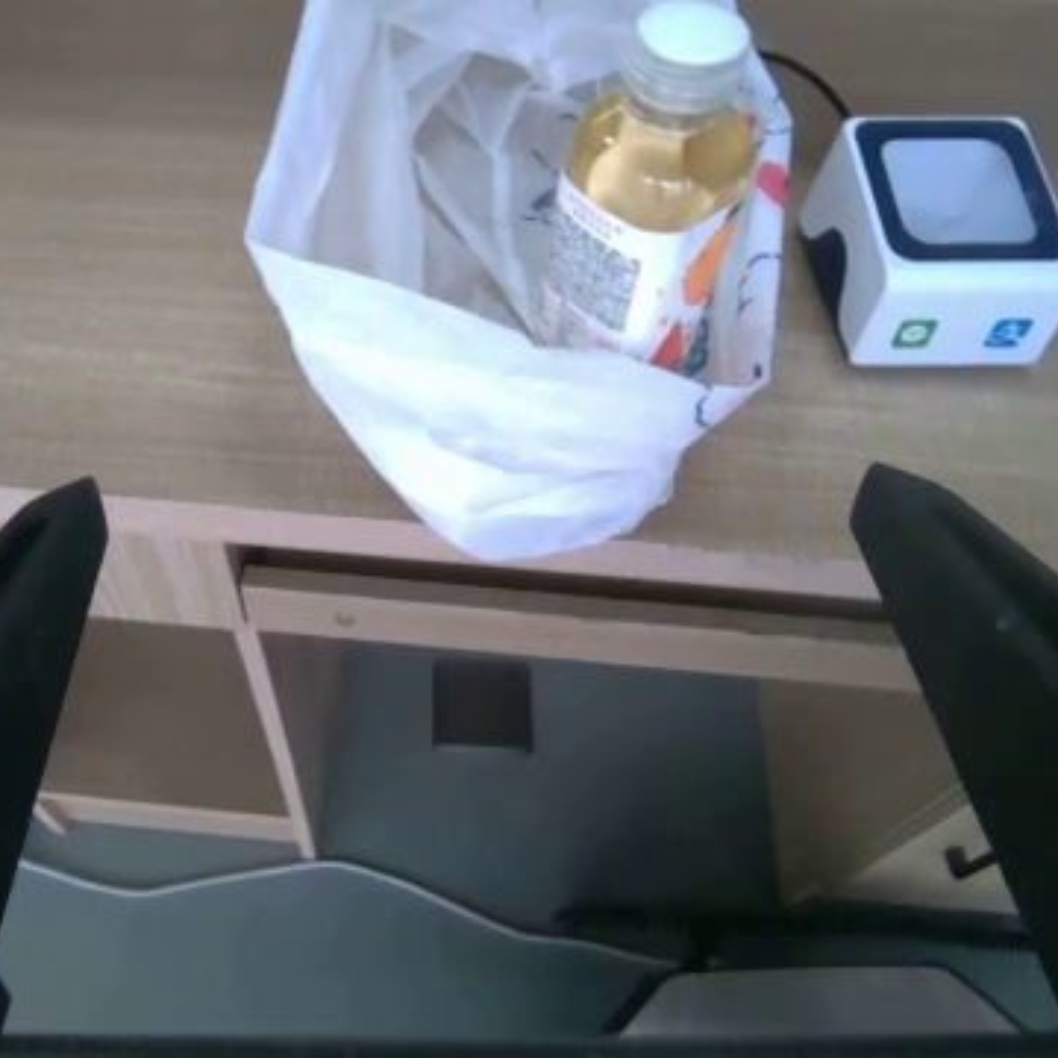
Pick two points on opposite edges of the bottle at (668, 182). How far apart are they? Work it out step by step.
Actual span: about 6.3 cm
Endpoints: (567, 158), (738, 199)
Span in pixels = sqrt((738 - 567)^2 + (199 - 158)^2) = 176 px
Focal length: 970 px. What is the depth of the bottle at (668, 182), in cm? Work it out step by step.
Depth = focal length * actual span / span in pixels = 970 * 6.3 / 176 = 34.7 cm
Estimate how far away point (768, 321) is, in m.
0.400
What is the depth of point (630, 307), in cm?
37.7
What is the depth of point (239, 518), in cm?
43.0
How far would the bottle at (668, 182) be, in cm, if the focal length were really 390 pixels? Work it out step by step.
Depth = focal length * actual span / span in pixels = 390 * 6.3 / 176 = 14.0 cm
